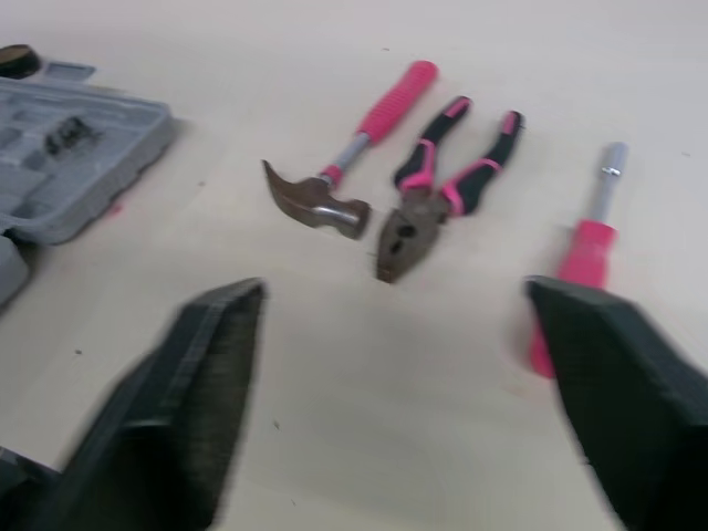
### The surface at 219,205 vs the surface at 235,395, which is nearer the lens?
The surface at 235,395.

### At what distance from the camera does the surface at 382,170 appear?
About 10.5 inches.

### Given the surface at 207,211 and the surface at 197,316, return the one farther from the camera.
The surface at 207,211.

### what depth is the surface at 27,177 at
About 9.8 inches.

### Does the surface at 366,233 fall at a range of less than 4 inches from the camera?
No.

### what is distance between the surface at 235,395 and the surface at 27,177
About 10.0 inches.

### Estimate the real-world distance between the surface at 219,205 and the surface at 197,316.
About 7.5 inches.

